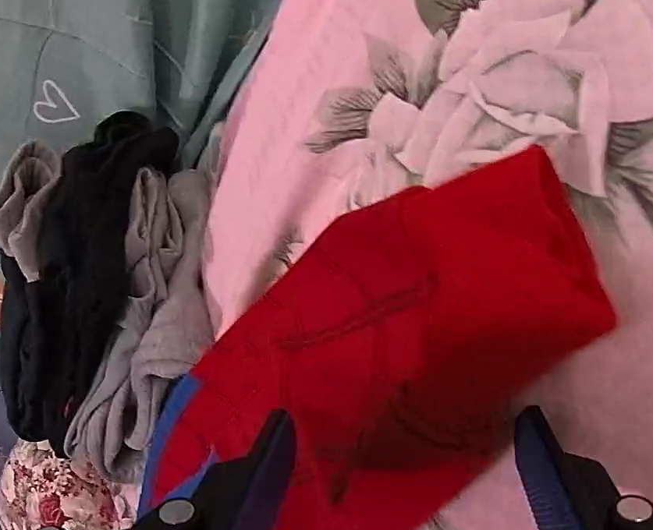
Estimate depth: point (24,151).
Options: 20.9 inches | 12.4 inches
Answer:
12.4 inches
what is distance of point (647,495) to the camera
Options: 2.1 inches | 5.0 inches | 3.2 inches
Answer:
3.2 inches
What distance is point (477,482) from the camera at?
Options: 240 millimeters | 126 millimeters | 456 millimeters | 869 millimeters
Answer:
126 millimeters
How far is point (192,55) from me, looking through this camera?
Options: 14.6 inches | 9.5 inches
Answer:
14.6 inches
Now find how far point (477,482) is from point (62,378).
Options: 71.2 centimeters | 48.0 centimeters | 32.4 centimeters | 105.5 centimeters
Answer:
32.4 centimeters
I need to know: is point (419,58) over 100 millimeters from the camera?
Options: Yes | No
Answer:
Yes
